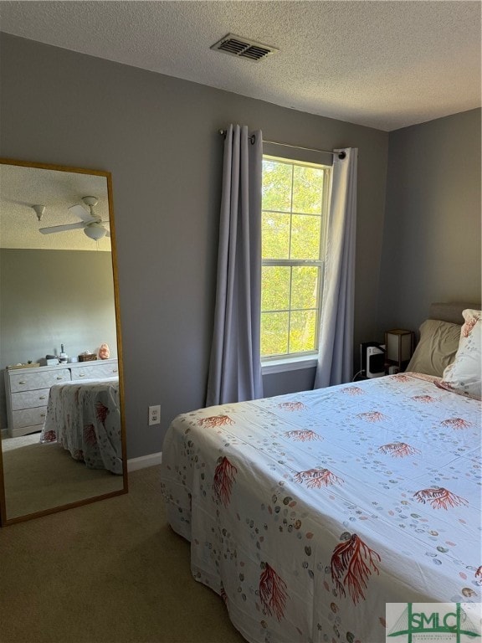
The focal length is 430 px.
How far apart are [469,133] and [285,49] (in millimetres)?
1582

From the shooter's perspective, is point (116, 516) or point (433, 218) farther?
point (433, 218)

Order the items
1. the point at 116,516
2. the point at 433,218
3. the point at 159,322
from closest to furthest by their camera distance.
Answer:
the point at 116,516 < the point at 159,322 < the point at 433,218

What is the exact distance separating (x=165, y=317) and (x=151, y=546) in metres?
1.29

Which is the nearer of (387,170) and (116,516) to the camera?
(116,516)

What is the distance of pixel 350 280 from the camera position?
3.42 meters

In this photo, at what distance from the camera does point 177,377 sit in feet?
9.30

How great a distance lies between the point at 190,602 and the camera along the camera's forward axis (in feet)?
5.66

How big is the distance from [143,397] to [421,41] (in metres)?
2.43

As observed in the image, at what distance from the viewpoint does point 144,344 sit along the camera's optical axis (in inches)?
106

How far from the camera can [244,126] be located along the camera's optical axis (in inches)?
108

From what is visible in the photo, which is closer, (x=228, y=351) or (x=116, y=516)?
(x=116, y=516)

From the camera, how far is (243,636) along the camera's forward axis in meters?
1.55

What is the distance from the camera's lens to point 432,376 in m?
2.89

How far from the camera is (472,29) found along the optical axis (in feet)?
6.48

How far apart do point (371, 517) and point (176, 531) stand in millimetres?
1148

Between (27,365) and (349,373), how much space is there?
2.37 m

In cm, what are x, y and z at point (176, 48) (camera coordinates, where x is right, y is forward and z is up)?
(-33, 219, 138)

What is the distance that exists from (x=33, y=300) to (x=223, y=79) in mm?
1678

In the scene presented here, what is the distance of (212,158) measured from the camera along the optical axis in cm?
277

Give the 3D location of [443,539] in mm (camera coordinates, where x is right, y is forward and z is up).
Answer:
(562, 1201, -604)

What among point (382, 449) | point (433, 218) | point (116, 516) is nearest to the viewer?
point (382, 449)

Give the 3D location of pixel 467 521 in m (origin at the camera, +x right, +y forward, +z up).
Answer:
(0.67, 1.28, -0.59)
